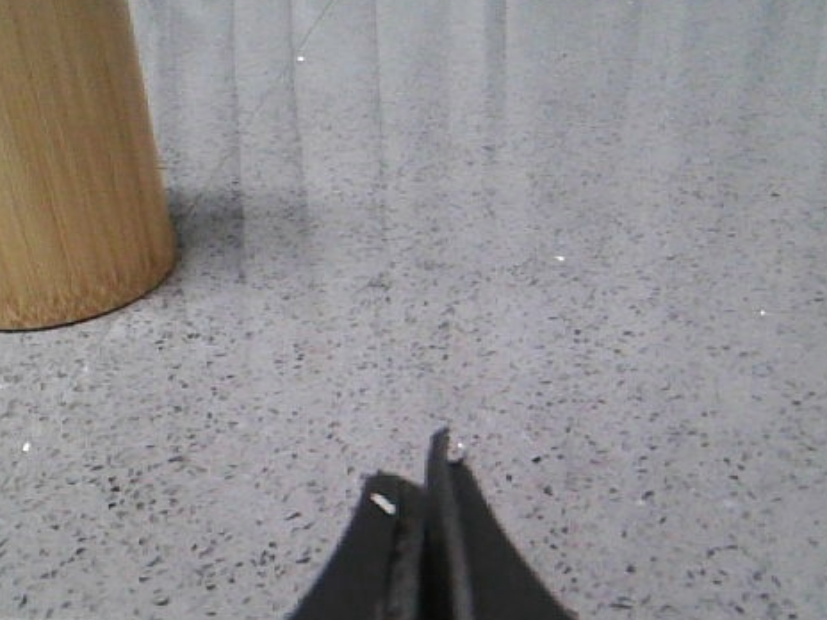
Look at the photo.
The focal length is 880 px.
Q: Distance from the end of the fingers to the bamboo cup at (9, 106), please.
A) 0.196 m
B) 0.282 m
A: A)
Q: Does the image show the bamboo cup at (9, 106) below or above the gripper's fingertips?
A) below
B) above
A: B)
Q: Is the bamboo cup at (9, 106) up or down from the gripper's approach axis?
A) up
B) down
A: A)
